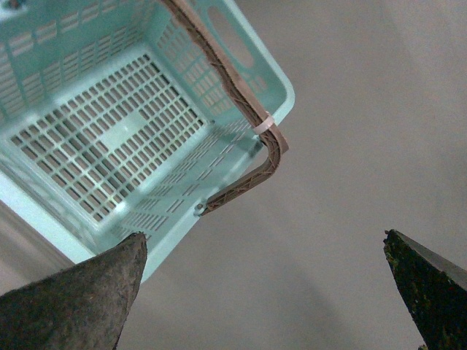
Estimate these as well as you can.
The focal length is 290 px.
For the fingertips, which is closer: the handle seen at 241,191 or the basket seen at 286,98?

The handle

